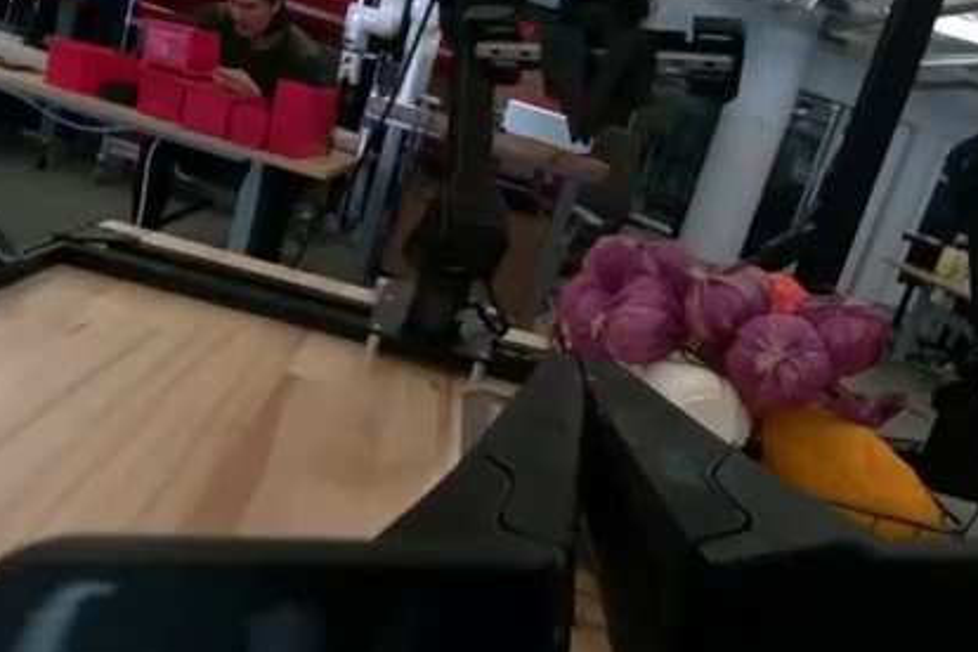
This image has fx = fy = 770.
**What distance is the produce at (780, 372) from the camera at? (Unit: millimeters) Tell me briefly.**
The estimated depth of the produce at (780, 372) from the camera is 374mm.

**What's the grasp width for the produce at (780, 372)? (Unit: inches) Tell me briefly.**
To fit around the produce at (780, 372), the fingers should spread 1.9in.

